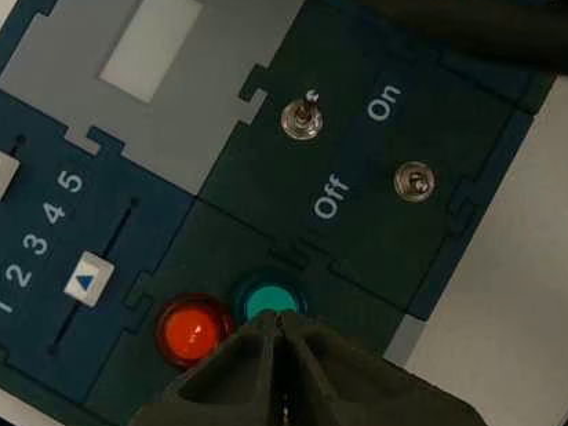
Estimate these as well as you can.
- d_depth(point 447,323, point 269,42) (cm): 8.2
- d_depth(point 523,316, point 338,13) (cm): 8.3
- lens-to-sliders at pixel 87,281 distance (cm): 23.0
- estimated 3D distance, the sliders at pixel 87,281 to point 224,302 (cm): 5.6
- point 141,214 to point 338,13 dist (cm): 12.0
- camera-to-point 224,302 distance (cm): 24.8
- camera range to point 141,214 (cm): 24.8
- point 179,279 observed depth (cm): 24.7
